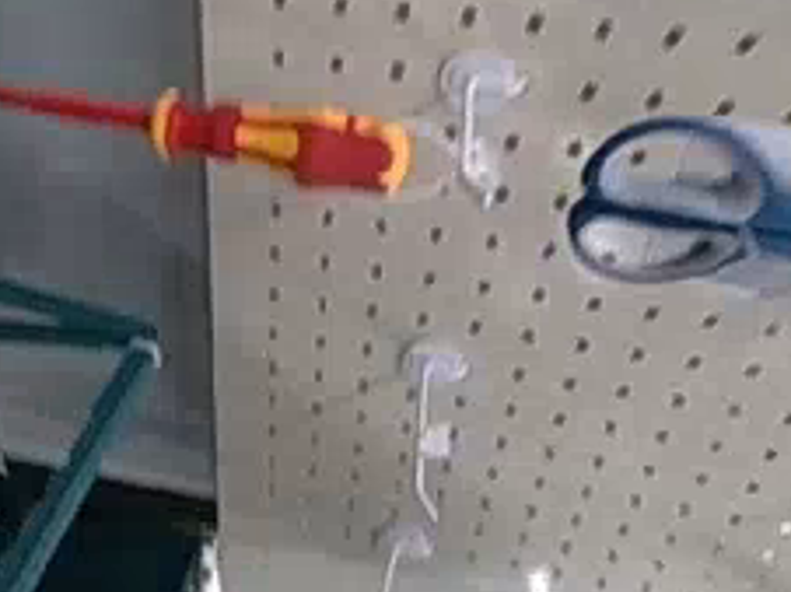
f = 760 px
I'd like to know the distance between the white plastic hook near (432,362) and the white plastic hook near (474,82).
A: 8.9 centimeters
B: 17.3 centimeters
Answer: B
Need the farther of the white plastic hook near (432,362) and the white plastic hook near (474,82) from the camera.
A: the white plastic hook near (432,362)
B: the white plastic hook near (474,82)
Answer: A
